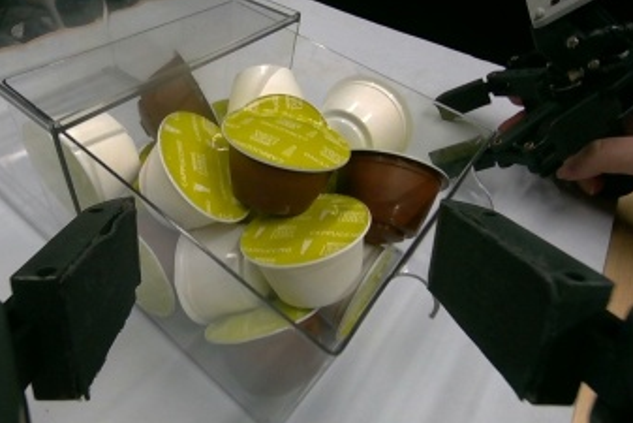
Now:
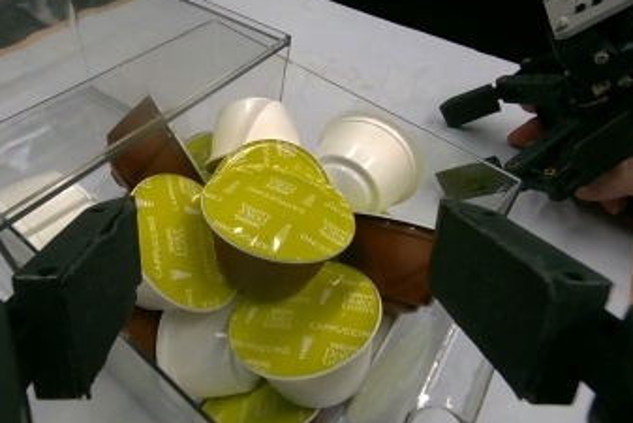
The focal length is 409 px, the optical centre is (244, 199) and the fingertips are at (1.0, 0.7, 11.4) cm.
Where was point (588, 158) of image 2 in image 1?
[563, 135]
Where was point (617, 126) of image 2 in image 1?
[588, 106]
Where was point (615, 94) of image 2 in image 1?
[587, 79]
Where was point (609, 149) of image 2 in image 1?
[582, 128]
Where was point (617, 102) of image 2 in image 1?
[588, 85]
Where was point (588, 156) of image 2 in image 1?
[563, 133]
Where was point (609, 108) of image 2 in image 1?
[582, 90]
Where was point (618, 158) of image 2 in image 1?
[592, 137]
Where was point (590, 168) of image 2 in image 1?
[566, 144]
